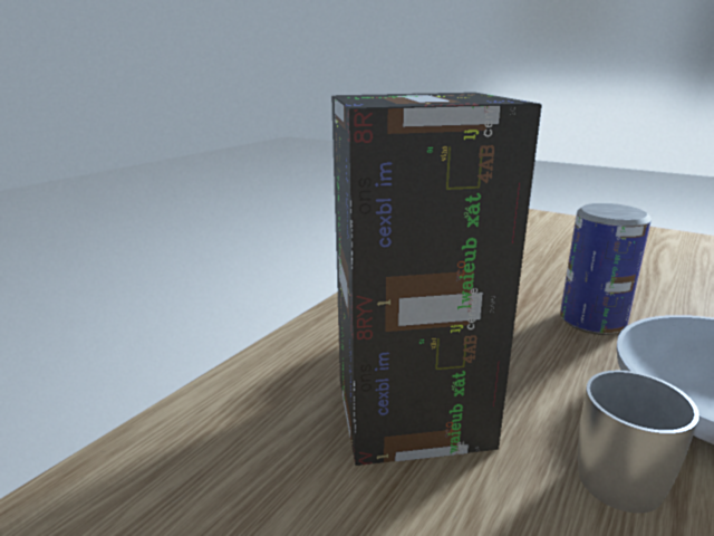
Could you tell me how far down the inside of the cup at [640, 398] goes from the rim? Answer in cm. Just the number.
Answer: 6.4
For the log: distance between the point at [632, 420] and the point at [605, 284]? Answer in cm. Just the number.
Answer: 17.3
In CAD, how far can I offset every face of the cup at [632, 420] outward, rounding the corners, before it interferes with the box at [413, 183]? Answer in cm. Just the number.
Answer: 4.8
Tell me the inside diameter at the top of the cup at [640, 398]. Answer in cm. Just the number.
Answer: 5.7
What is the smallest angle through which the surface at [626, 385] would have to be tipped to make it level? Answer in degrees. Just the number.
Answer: 90
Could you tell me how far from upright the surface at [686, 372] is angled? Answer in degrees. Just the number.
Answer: 68
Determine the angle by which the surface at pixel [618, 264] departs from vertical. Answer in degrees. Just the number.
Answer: 0
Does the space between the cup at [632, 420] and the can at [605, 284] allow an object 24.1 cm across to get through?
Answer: No.
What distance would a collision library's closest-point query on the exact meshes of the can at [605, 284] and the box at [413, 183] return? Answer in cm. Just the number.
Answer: 15.3
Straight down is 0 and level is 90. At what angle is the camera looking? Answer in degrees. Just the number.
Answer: 67
